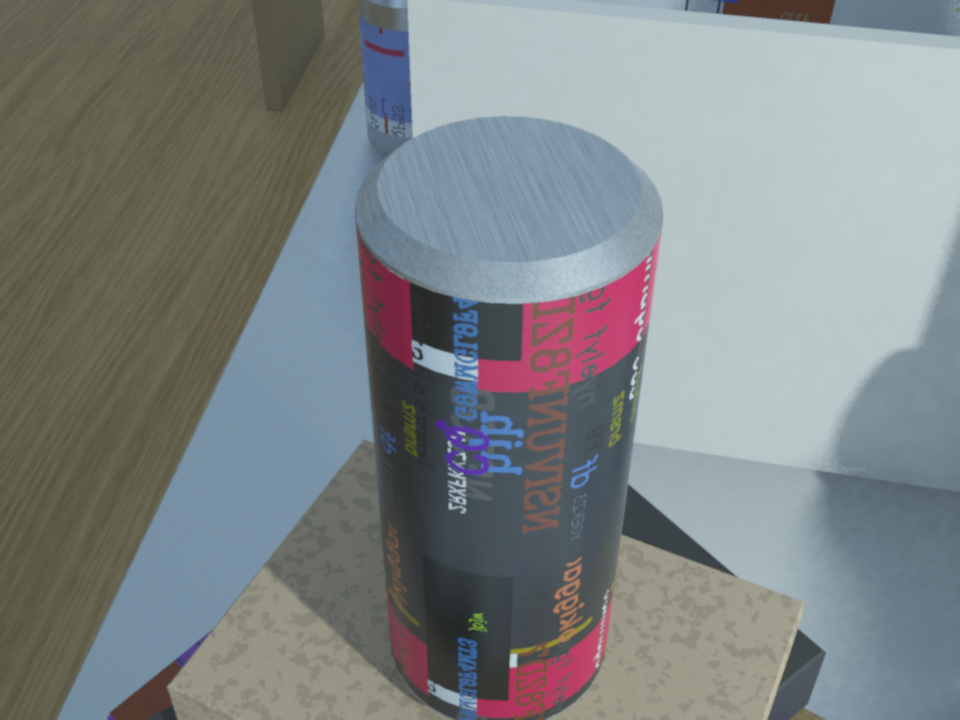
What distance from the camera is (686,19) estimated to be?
423 mm

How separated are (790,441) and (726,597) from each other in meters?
0.265

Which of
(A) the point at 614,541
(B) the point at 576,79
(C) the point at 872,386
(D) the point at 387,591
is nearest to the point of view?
(A) the point at 614,541

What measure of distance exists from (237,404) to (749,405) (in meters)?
0.255

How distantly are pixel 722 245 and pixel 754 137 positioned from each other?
5.3 cm

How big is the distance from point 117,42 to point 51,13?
25.2cm

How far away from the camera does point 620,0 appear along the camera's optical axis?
574mm

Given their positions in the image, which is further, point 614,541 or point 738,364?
point 738,364

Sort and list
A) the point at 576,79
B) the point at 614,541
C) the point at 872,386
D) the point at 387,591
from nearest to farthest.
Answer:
the point at 614,541 < the point at 387,591 < the point at 576,79 < the point at 872,386

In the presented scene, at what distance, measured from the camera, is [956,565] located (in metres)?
0.510

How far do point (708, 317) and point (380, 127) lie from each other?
1.082ft

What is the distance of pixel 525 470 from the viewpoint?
0.669 ft

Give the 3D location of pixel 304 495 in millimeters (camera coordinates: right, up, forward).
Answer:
(-83, -64, 540)

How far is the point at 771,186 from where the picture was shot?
457mm

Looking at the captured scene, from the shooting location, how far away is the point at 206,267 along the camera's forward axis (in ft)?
6.733

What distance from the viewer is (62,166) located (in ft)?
7.547

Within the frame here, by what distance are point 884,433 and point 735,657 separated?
28.0 centimetres

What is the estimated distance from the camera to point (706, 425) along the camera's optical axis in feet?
1.801

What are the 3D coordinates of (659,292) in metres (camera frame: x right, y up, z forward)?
(0.079, 0.030, 0.503)

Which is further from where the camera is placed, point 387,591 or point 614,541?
point 387,591

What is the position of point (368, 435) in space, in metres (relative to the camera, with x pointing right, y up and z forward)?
(-0.055, -0.038, 0.569)

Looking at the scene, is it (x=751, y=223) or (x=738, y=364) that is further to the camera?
(x=738, y=364)

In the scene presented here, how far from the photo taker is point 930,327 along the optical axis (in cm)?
48.5
